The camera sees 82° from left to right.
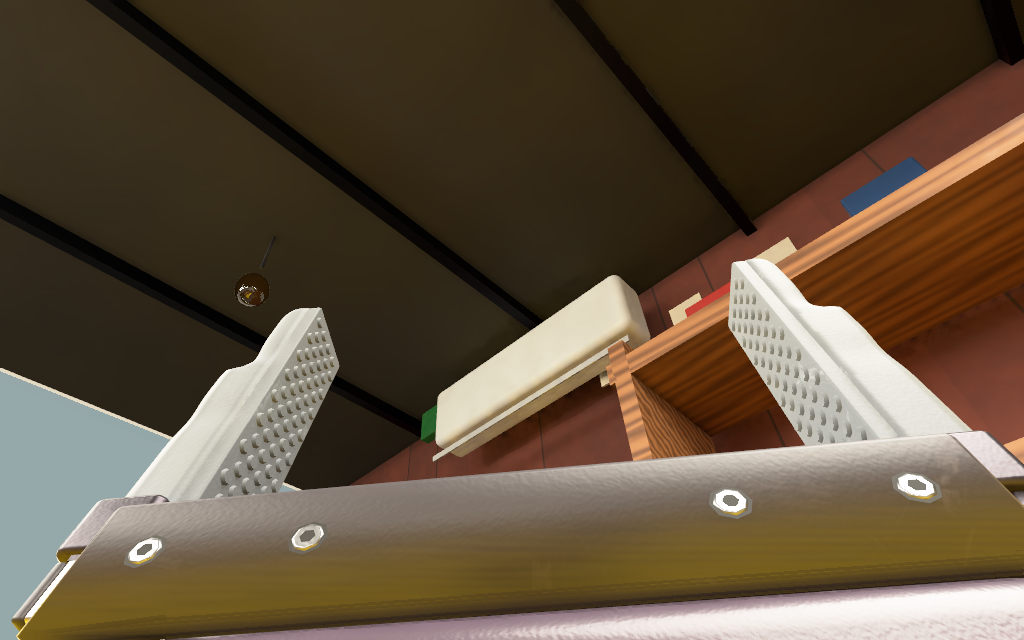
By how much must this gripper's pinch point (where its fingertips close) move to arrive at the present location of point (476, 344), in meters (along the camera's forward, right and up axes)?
(2.949, -0.192, -0.131)

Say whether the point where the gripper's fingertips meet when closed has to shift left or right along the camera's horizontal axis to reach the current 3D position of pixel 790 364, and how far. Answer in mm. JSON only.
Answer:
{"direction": "right", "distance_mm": 55}

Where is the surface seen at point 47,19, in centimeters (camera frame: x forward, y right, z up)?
(195.2, -154.0, 99.6)

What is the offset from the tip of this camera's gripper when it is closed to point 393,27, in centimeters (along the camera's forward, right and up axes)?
(185.8, -41.1, 100.3)

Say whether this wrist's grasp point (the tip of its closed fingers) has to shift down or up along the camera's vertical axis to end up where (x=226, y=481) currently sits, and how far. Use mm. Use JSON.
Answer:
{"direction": "down", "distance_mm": 30}

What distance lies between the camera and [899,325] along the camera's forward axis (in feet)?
5.772

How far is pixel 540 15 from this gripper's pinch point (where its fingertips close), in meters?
2.130

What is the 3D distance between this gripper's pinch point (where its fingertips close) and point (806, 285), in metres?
1.678

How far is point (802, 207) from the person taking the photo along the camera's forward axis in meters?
2.493

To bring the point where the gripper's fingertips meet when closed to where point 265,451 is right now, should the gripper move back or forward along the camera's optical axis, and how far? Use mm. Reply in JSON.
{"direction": "back", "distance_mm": 41}

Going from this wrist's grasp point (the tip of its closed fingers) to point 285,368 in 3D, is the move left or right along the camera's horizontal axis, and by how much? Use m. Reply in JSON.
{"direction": "left", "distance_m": 0.057}

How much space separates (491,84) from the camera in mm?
2173

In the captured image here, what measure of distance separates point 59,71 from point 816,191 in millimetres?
2922

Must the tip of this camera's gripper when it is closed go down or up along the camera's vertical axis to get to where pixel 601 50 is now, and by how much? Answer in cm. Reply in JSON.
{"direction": "up", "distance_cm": 93.3}

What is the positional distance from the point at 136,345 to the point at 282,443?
3.416 m

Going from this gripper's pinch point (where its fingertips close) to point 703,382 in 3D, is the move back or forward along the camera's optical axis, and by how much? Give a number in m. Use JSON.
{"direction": "forward", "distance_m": 1.734}

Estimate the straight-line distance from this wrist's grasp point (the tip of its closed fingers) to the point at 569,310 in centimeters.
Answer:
255.7

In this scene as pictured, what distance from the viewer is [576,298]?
2924mm

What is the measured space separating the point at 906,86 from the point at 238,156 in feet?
8.536

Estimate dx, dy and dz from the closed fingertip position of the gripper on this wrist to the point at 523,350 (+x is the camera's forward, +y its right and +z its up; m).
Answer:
(2.635, 0.051, -0.146)
